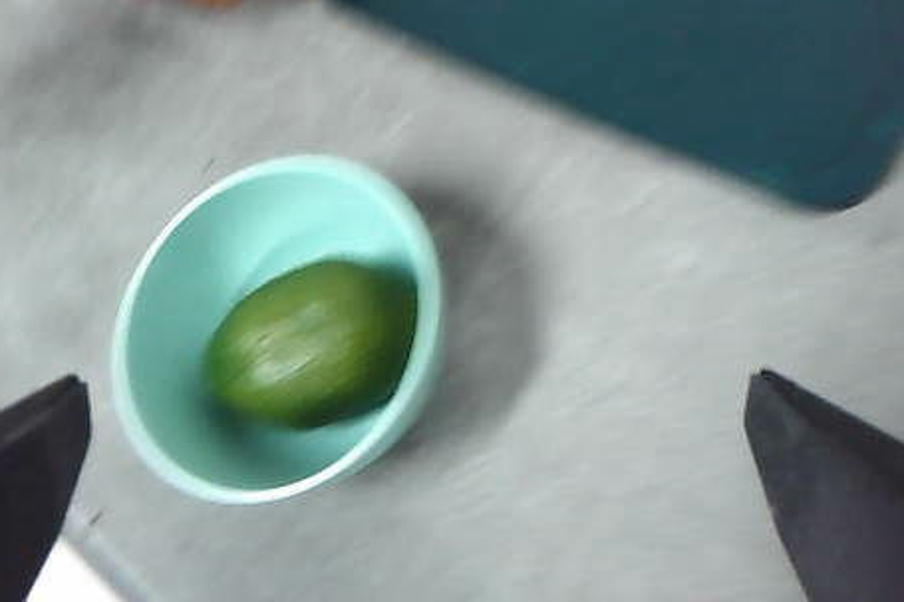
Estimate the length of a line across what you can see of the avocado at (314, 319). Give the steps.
True span ≈ 5.7 cm
Edge pixels: (291, 426), (327, 261)
Span in the image = √((327 − 291)² + (426 − 261)²) = 169 px
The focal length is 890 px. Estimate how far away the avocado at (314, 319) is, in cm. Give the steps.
Distance = focal length × true span / span in the image = 890 × 5.7 / 169 = 30.0 cm
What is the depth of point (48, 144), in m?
0.457
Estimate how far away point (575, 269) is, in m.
0.335
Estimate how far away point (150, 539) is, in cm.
34.7
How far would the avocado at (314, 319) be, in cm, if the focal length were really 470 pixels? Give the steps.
Distance = focal length × true span / span in the image = 470 × 5.7 / 169 = 15.9 cm
